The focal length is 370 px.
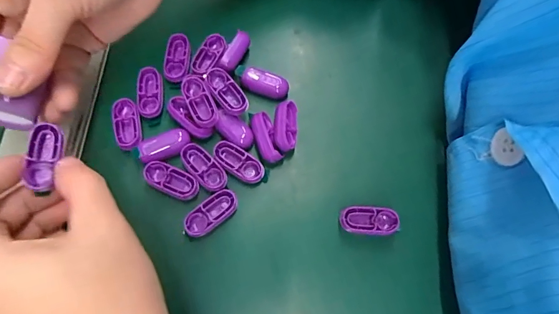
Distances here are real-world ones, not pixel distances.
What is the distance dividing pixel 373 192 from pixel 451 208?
76 millimetres

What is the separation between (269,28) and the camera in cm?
29.7

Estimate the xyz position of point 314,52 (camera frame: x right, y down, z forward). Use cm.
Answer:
(2.8, -8.4, 30.1)

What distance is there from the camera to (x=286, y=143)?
9.07 inches

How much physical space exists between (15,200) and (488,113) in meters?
0.247

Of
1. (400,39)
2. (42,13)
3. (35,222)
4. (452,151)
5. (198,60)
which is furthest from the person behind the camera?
(400,39)

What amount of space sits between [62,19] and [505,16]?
0.212 meters

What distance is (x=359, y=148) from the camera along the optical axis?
0.967 ft

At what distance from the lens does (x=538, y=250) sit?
14.7cm

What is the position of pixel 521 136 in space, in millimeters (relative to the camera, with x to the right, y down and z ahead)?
(110, -9, 170)

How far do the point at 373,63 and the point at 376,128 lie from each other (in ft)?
0.170

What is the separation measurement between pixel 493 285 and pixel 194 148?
0.173m

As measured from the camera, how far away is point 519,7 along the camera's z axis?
17.4 centimetres

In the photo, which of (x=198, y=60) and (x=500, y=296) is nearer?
(x=500, y=296)

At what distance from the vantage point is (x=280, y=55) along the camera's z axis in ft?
0.995

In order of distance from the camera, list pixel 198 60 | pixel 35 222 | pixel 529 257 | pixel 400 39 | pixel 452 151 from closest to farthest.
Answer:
pixel 529 257
pixel 35 222
pixel 452 151
pixel 198 60
pixel 400 39

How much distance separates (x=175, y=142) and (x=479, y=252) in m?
0.177

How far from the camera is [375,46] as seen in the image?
29.1 centimetres

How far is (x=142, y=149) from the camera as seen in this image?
0.741ft

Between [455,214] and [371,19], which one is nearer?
[455,214]

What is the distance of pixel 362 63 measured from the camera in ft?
0.965

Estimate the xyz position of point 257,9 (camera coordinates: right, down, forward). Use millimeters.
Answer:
(-17, -116, 292)

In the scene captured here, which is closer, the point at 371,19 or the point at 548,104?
the point at 548,104
